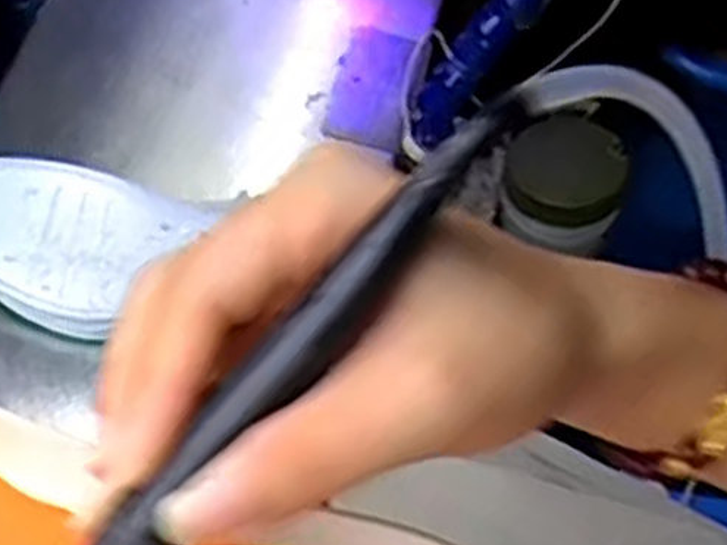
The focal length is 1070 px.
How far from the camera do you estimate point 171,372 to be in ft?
0.644

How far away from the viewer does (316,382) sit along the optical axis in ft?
0.655

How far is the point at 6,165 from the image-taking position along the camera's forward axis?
0.541 m

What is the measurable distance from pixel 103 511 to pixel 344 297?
0.062 metres

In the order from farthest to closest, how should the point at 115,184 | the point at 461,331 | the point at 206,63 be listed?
1. the point at 206,63
2. the point at 115,184
3. the point at 461,331

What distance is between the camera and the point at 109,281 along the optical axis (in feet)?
1.738

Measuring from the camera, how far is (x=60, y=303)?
0.521 metres

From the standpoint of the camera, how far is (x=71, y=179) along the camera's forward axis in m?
0.550

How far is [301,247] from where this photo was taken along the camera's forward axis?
7.94 inches

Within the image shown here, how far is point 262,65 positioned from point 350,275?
1.463ft

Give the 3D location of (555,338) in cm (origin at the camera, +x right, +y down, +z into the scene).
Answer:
(3.8, 1.3, 21.3)

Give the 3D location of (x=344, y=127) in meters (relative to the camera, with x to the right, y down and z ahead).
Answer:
(-0.011, -0.080, 0.603)

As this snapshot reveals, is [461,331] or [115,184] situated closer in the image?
[461,331]

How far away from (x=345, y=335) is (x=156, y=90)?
0.437 meters

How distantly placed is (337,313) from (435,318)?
19mm

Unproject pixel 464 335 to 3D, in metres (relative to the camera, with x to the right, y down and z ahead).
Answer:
(0.019, 0.012, 0.201)

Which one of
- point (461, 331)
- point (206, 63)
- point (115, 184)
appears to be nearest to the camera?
point (461, 331)

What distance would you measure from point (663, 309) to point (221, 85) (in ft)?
1.351

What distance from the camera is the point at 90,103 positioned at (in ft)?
1.961

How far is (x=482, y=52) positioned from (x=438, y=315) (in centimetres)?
35.1

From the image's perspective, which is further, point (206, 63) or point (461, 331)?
point (206, 63)

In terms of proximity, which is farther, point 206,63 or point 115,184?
point 206,63

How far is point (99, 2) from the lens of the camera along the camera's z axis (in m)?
0.628
